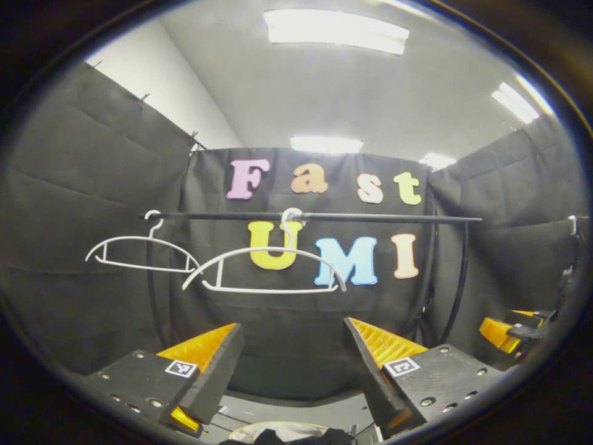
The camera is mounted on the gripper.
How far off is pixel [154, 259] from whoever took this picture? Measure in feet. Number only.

3.1

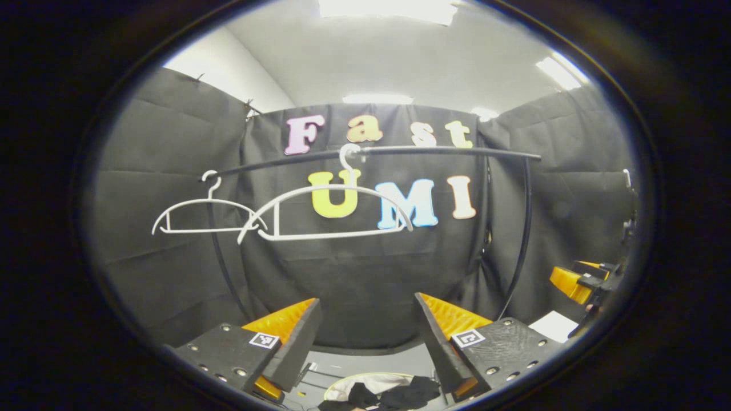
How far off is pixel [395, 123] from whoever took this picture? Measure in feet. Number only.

3.7

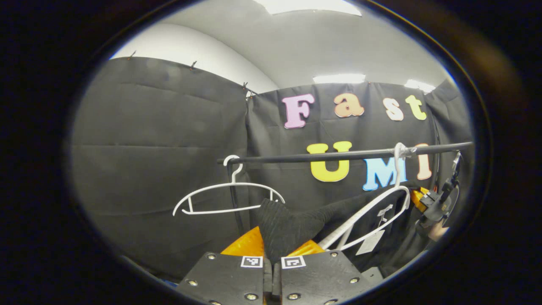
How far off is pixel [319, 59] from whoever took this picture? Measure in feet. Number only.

6.5

